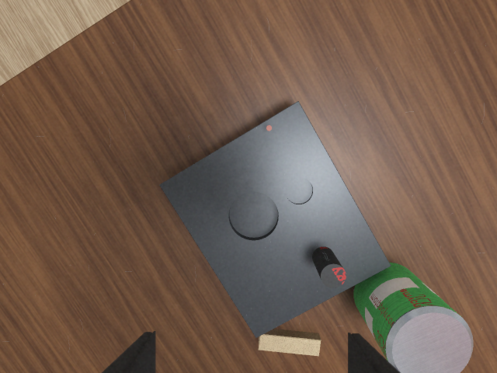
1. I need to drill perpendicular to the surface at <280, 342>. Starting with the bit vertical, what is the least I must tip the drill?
0 degrees
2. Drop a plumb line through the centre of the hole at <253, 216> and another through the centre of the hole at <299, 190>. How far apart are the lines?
0.052 meters
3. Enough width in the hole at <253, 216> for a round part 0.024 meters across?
yes
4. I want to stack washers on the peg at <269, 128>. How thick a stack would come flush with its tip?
0.006 meters
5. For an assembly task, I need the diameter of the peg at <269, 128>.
0.005 meters
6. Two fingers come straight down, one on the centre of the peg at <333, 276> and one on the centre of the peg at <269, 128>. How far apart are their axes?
0.142 meters
